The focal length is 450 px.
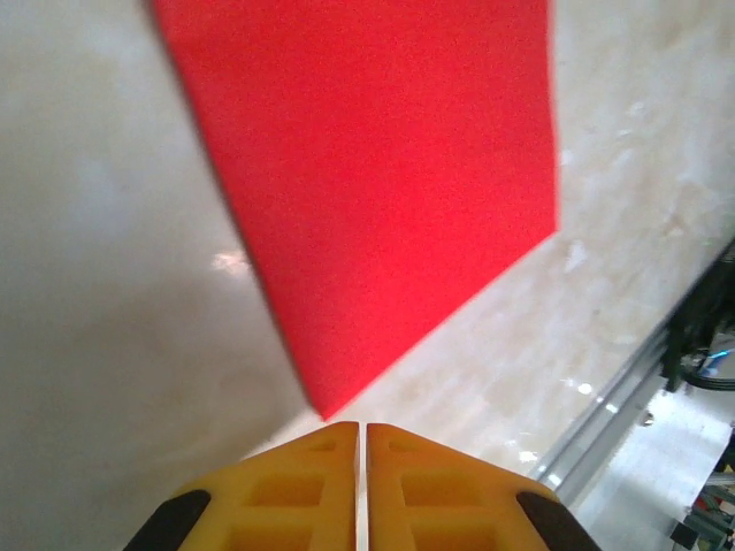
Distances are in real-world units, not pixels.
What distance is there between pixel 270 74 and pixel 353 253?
0.04 metres

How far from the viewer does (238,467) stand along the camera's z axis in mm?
71

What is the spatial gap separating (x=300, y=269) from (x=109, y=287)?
3.4 centimetres

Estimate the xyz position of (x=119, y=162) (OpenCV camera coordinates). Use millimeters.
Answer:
(-35, -16, 63)

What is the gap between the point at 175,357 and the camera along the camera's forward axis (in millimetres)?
77

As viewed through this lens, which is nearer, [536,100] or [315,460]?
[315,460]

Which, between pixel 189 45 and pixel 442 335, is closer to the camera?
pixel 189 45

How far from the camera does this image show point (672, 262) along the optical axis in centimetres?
25.2

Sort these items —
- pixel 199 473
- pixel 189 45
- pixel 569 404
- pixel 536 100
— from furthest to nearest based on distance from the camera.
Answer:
pixel 569 404
pixel 536 100
pixel 199 473
pixel 189 45

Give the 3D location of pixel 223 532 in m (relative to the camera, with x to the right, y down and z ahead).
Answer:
(-0.018, 0.032, 0.055)

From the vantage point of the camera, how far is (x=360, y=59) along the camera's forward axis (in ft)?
0.28

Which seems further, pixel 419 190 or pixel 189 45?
pixel 419 190

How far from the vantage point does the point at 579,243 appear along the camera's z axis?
167 mm

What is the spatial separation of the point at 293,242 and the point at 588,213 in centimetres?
12.3

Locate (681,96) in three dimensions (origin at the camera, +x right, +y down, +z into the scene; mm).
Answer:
(130, -74, 189)

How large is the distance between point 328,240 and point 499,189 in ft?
0.19

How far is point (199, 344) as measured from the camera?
0.08 meters

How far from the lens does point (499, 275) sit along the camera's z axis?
0.14m

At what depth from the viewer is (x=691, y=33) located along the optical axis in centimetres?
17.6

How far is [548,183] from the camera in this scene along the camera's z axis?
140mm

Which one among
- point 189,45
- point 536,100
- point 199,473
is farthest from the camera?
point 536,100

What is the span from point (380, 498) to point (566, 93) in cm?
12.3

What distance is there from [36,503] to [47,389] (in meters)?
0.02
